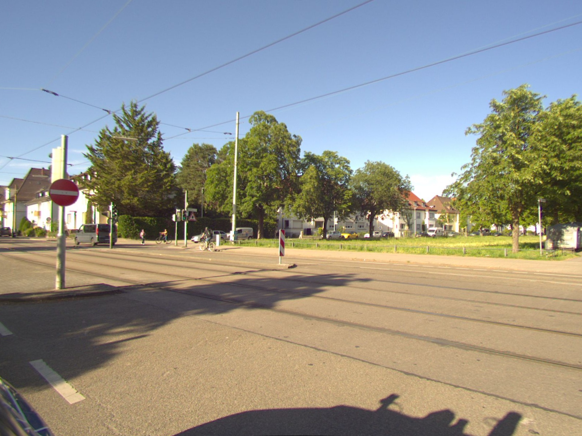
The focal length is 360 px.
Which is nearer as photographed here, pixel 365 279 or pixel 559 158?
pixel 365 279

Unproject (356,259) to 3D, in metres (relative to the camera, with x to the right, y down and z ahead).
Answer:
(3.54, 2.21, 19.51)

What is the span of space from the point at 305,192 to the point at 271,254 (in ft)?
42.6

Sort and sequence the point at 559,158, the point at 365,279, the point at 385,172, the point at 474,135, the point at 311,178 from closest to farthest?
the point at 365,279
the point at 559,158
the point at 474,135
the point at 311,178
the point at 385,172

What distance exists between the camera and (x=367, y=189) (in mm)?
52541

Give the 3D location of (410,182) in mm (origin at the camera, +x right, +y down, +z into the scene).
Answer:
(16380, -4694, 49471)

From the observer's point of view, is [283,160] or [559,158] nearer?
[559,158]

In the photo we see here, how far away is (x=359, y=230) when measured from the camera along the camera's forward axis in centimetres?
7938

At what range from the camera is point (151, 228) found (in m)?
46.2

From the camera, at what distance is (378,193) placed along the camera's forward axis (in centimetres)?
4691

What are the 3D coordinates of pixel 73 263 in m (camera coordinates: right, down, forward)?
(-9.24, 1.90, 15.65)

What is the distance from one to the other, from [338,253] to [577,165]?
13.4m

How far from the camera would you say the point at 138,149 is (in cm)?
4828

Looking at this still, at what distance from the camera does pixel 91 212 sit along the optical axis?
50.4 m

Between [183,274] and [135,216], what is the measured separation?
39.1m

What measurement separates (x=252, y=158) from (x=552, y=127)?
23.3m

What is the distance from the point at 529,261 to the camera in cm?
1667

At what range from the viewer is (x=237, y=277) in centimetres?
1098

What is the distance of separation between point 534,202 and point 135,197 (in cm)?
4303

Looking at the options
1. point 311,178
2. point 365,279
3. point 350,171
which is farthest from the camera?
point 350,171

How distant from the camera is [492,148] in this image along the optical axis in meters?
18.9

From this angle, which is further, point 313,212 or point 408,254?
point 313,212

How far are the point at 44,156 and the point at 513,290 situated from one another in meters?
10.9
